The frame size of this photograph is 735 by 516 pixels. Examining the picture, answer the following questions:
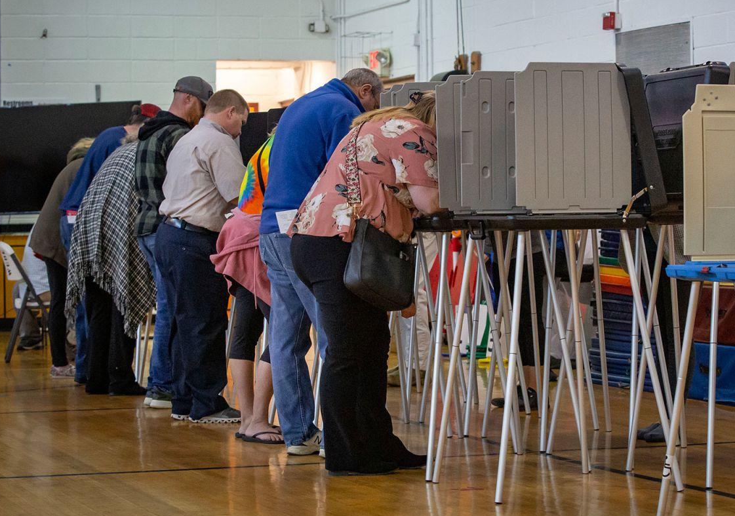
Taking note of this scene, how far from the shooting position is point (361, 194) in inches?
255

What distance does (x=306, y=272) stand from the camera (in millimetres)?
6678

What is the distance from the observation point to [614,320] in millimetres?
11384

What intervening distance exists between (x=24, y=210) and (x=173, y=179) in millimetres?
8138

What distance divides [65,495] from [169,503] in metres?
0.41

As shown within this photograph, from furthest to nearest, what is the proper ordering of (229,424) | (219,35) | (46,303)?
(219,35) > (46,303) > (229,424)

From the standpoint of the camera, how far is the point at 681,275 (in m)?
5.30

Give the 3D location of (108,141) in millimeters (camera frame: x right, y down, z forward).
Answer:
(-1293, -579, 11587)

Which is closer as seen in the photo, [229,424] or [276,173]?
[276,173]

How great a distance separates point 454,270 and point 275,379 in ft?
20.0

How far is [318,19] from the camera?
19807mm

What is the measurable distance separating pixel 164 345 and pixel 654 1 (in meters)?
4.29

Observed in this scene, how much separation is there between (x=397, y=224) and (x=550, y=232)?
3565mm

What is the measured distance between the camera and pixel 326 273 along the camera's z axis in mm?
6585

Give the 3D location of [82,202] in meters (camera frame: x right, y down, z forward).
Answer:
(-1.34, -0.26, 10.92)

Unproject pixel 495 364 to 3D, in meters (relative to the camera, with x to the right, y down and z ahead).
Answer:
(0.47, 0.39, 8.62)

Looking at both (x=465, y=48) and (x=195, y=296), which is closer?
(x=195, y=296)

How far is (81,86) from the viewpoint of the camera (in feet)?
61.9

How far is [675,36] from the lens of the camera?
1266 centimetres

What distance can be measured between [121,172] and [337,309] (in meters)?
4.19

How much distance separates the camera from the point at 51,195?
1248 centimetres

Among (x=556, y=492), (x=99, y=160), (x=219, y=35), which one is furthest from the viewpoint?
(x=219, y=35)

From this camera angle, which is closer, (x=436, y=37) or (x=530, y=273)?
(x=530, y=273)
